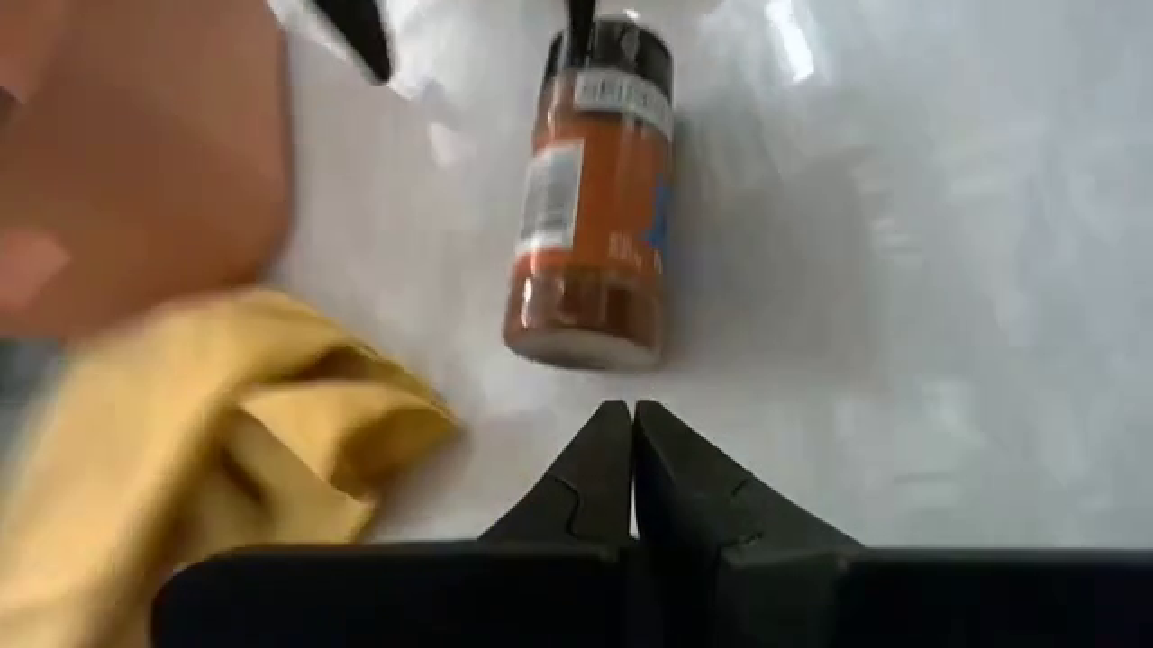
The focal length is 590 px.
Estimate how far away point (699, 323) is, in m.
0.18
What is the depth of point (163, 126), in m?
0.25
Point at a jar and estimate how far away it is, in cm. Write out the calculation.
Location: (591, 204)
Endpoints: (526, 181), (668, 189)
Size in pixels = sqrt((668 - 526)^2 + (189 - 181)^2) = 142 px
Actual size: about 4.2 cm
Depth = focal length * actual size / size in pixels = 590 * 4.2 / 142 = 17.5 cm
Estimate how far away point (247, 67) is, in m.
0.33
